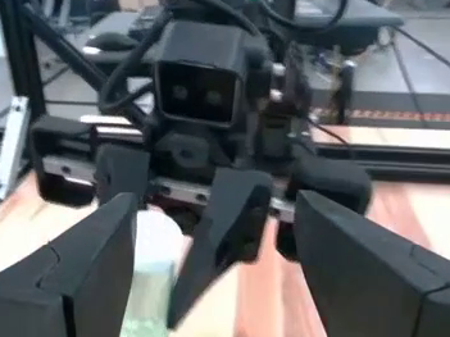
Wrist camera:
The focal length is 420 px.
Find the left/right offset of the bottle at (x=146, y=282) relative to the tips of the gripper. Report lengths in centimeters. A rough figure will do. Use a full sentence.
Centering the tool tip on the bottle at (x=146, y=282) calls for a sideways translation of 2 cm to the left.
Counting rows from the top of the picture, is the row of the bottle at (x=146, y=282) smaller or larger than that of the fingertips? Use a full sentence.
The row number is larger for the bottle at (x=146, y=282).
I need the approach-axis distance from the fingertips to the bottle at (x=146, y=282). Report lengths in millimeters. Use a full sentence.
Only counting the approach direction, the bottle at (x=146, y=282) is forward of the fingertip plane by 28 mm.
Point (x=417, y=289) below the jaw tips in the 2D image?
Yes.
